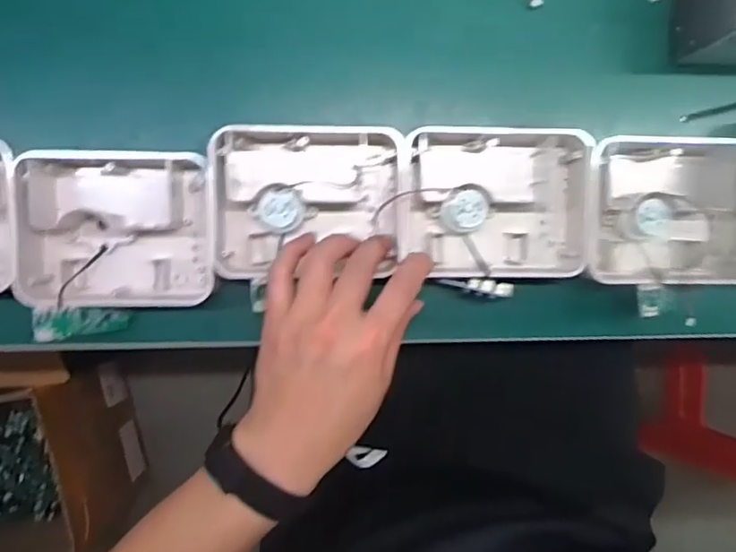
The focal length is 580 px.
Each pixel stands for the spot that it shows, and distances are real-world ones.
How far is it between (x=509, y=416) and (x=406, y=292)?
224 millimetres

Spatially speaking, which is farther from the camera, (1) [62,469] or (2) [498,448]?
(1) [62,469]

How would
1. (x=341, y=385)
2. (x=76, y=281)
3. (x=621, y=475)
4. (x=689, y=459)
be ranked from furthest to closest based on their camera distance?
(x=689, y=459)
(x=621, y=475)
(x=76, y=281)
(x=341, y=385)

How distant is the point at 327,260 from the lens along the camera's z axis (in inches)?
14.56

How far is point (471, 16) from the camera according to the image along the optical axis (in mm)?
449

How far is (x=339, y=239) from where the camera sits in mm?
384

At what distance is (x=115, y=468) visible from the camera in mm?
998

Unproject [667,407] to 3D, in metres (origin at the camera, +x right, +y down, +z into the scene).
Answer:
(0.543, 0.238, 1.060)

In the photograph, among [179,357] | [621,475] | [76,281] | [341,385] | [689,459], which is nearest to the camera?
[341,385]

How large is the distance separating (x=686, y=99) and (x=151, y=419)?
1.097 meters

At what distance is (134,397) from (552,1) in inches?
40.42

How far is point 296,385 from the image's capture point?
1.109ft

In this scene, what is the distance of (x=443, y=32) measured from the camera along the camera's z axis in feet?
1.487

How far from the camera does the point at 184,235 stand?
0.421m

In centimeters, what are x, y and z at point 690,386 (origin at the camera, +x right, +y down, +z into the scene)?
(57.2, 19.6, 103.6)

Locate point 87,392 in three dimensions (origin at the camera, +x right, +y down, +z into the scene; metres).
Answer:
(-0.456, 0.190, 0.948)

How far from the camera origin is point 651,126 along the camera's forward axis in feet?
1.444

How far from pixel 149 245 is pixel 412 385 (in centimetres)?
25.7

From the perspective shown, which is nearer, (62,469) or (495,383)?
(495,383)

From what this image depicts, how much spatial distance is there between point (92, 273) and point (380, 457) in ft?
0.933

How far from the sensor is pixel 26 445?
3.366 ft

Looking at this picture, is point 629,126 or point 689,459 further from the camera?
point 689,459

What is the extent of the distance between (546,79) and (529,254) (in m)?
0.143
